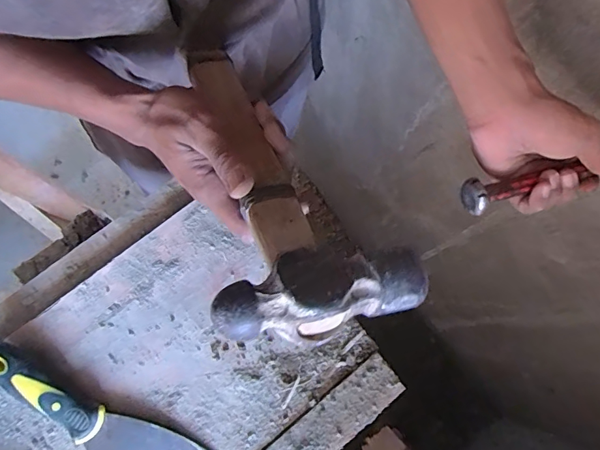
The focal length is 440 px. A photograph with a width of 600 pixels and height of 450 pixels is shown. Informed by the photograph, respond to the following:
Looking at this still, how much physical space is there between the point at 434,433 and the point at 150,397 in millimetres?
1122

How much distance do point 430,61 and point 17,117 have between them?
55.80 inches

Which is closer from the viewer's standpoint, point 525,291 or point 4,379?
point 4,379

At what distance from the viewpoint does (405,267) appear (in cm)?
22.6

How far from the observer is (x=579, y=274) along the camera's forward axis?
0.62m

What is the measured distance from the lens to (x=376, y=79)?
28.87 inches

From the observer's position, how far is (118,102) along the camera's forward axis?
1.010 ft

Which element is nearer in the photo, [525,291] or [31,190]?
[525,291]

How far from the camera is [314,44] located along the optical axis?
59.2 centimetres

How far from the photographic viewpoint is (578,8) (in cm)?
39.5

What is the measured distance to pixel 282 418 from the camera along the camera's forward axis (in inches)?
14.21

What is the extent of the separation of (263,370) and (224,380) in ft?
0.11

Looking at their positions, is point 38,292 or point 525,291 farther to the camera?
point 525,291

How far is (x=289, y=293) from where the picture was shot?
0.661 ft

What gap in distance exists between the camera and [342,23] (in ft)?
2.33

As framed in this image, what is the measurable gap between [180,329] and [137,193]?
118.0cm

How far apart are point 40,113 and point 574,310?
1.66 meters

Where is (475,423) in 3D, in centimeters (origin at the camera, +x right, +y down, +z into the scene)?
(47.4, 54.0, 120.3)

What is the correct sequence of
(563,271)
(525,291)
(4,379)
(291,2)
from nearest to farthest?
(4,379) → (291,2) → (563,271) → (525,291)

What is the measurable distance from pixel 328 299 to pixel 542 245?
0.57 m

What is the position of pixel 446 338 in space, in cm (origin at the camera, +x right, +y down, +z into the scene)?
(41.7, 32.4, 126.4)

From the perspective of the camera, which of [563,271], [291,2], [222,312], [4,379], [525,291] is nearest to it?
[222,312]

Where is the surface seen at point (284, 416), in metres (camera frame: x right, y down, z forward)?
(-0.014, 0.159, 0.361)
